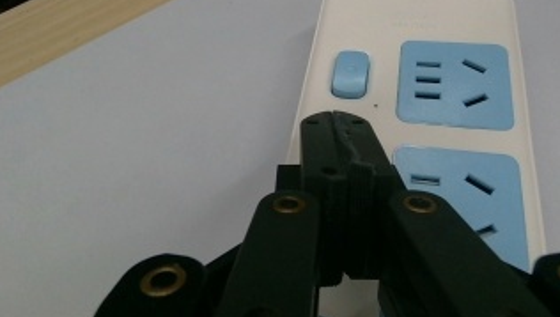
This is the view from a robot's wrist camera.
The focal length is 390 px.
camera to the light-blue switch @ (351, 73) distance pls
12.6 centimeters

Is the camera more than 7.4 centimeters away from the point at (443, 75)?
yes

Between the point at (309, 211) and the point at (82, 130), which is further from where the shot was taken?
the point at (82, 130)

